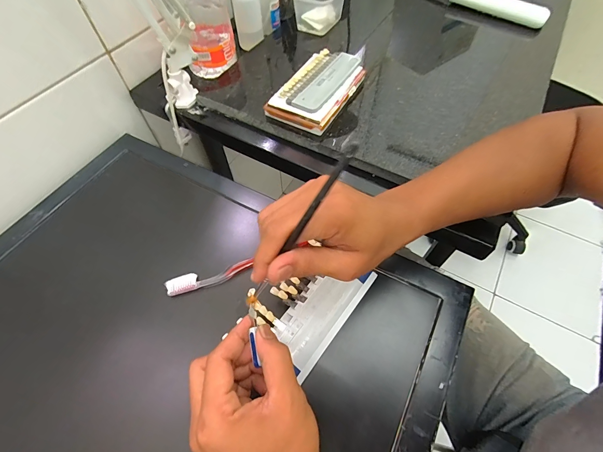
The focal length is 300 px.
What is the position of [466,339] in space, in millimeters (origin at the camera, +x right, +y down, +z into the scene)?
(267, 184, 485)

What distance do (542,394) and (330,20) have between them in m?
0.703

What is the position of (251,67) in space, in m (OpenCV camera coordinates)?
(-0.102, -0.324, 0.609)

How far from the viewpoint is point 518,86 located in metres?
0.473

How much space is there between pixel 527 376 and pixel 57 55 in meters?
0.833

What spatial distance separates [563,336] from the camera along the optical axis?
40.88 inches

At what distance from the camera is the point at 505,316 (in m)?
1.094

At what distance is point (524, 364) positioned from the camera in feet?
1.476

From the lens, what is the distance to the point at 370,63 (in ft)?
5.156

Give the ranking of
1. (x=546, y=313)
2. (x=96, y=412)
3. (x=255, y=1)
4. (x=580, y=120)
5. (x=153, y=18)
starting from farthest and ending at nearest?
(x=546, y=313)
(x=255, y=1)
(x=96, y=412)
(x=153, y=18)
(x=580, y=120)

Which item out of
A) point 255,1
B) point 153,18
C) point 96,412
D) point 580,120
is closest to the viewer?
point 580,120

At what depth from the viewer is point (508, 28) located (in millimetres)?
576

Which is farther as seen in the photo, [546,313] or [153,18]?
[546,313]

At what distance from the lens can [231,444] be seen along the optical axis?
203 millimetres

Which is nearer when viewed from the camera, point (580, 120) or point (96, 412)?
point (580, 120)

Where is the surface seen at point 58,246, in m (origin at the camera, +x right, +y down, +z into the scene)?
(-0.375, 0.032, 0.463)

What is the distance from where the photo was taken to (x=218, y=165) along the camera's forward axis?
804 millimetres

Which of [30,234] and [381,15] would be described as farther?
[381,15]

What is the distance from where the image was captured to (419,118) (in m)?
0.435

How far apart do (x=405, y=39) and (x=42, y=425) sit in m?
1.709

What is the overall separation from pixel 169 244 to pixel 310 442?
444mm

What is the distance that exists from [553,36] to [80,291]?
95.9cm

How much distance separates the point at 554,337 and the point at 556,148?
1097 millimetres
